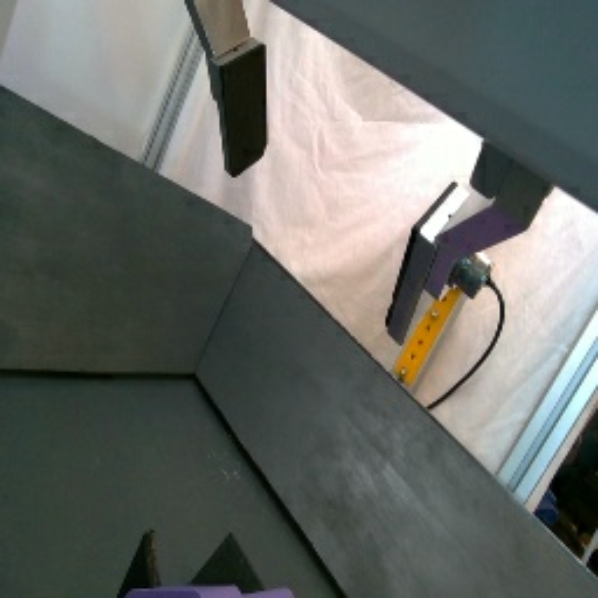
- the surface at 494,314 distance from viewpoint (centimeters): 54
- the surface at 78,538 camera distance (centimeters): 27
- the surface at 57,59 depth estimate (centimeters): 74
- the surface at 412,127 depth estimate (centimeters): 67
